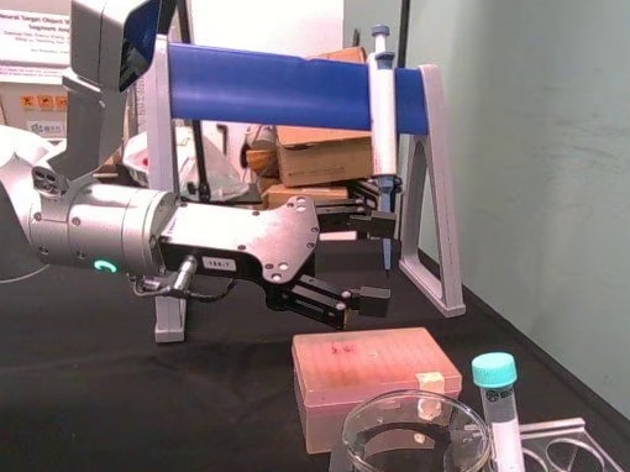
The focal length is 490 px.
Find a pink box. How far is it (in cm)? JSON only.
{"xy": [342, 367], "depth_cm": 35.8}
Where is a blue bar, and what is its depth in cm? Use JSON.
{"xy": [221, 85], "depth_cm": 45.0}
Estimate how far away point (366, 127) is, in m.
0.51
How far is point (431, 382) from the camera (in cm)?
35.4
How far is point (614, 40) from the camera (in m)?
0.84
